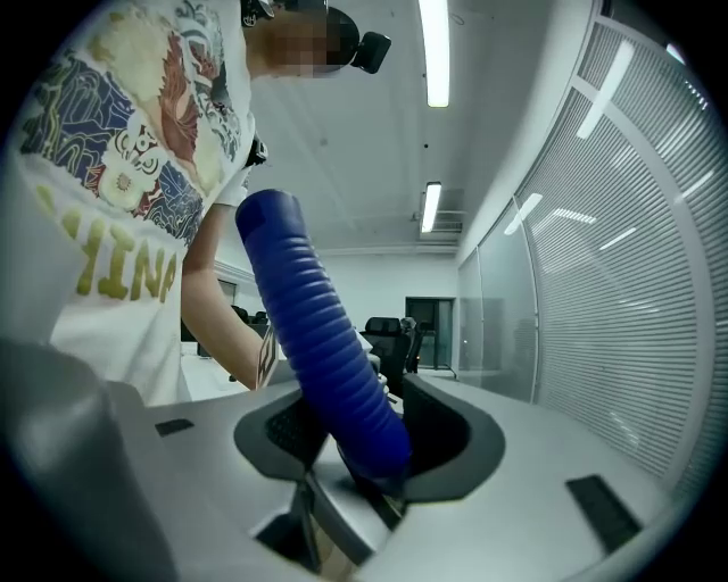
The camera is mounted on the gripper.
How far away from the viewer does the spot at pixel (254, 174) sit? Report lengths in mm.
2927
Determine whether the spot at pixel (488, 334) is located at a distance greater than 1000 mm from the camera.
Yes.
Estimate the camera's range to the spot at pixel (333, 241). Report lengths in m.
4.767
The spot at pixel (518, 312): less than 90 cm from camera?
No.
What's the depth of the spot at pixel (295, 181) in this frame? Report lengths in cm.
323.2
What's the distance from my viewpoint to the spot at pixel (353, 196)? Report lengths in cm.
369.8
